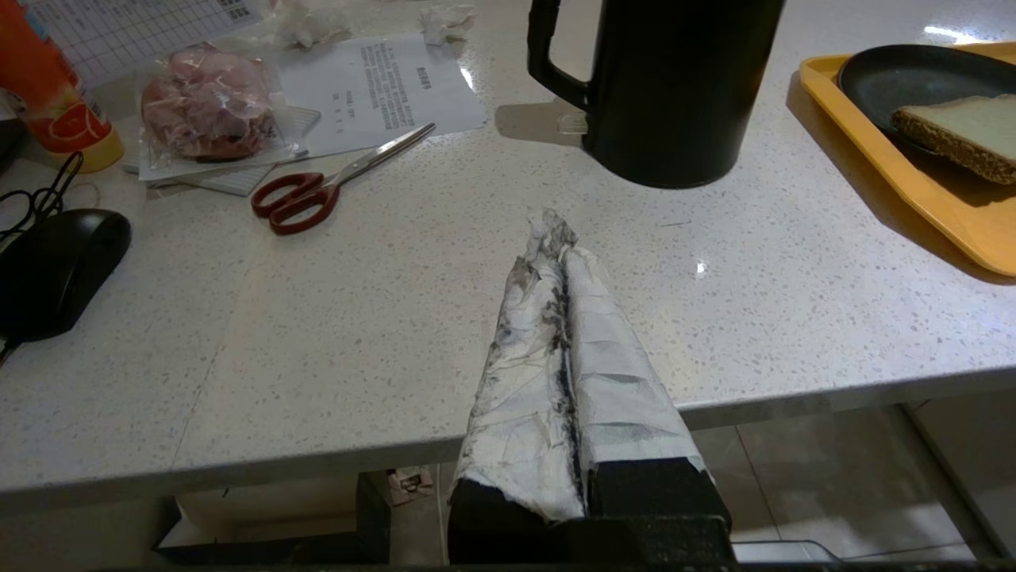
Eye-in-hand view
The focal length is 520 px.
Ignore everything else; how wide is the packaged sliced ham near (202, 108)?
The width across the packaged sliced ham near (202, 108) works out to 0.122 m.
